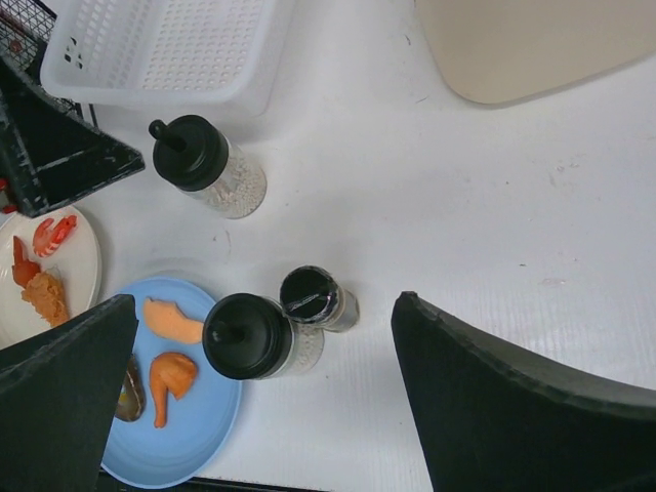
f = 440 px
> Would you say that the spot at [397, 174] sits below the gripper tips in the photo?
no
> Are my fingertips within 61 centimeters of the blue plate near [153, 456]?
yes
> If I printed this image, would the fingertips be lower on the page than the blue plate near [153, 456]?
no
